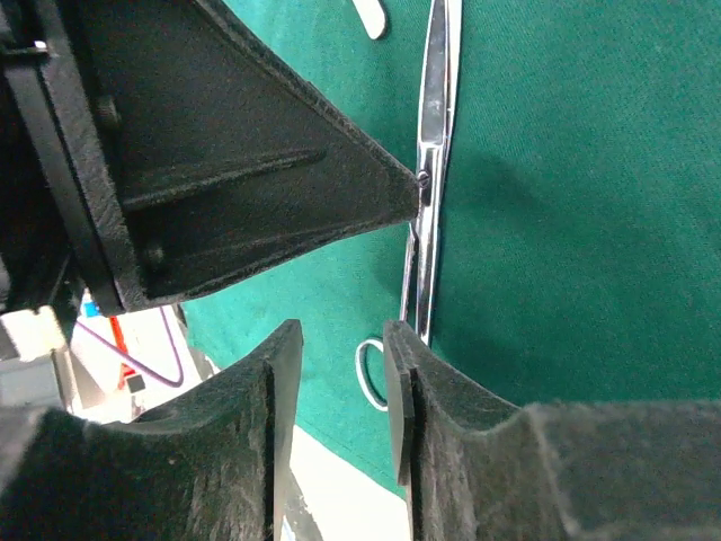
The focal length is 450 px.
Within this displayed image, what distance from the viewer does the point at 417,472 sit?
0.246 feet

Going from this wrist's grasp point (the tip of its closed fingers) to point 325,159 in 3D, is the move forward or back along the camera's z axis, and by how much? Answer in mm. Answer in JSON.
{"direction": "back", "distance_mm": 38}

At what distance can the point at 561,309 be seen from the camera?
113mm

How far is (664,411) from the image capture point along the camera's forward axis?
0.113ft

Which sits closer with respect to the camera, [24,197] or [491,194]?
[24,197]

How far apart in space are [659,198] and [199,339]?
0.362 meters

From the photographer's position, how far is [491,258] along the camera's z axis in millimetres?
127

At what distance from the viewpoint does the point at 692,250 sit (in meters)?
0.088

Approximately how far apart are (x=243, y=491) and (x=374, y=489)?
158 mm

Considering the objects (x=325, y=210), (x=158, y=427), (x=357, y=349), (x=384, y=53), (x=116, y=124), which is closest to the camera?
(x=158, y=427)

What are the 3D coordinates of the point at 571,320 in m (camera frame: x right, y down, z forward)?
(0.053, 0.012, 0.111)

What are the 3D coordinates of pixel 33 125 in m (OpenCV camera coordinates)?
(-0.053, -0.024, 0.071)

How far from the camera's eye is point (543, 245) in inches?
4.47

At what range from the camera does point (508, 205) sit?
11.9 cm

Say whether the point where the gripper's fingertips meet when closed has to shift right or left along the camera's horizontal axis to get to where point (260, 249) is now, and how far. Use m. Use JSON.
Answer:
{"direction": "left", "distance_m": 0.018}

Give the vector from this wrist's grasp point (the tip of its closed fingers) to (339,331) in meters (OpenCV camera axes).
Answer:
(-0.004, 0.009, 0.051)

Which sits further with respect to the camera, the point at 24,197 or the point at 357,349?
the point at 357,349

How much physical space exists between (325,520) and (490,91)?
25.7 cm

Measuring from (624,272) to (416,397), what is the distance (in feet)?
0.181

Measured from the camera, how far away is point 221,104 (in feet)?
0.311

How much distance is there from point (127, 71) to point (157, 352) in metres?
0.581

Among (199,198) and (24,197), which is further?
(199,198)

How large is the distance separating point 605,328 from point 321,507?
8.90 inches

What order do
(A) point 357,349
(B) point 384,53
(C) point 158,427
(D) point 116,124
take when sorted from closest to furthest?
1. (C) point 158,427
2. (D) point 116,124
3. (B) point 384,53
4. (A) point 357,349

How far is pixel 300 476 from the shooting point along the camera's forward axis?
11.27 inches

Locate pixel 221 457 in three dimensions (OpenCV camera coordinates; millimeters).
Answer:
(-20, 25, 61)

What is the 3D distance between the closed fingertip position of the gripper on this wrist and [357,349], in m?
0.042
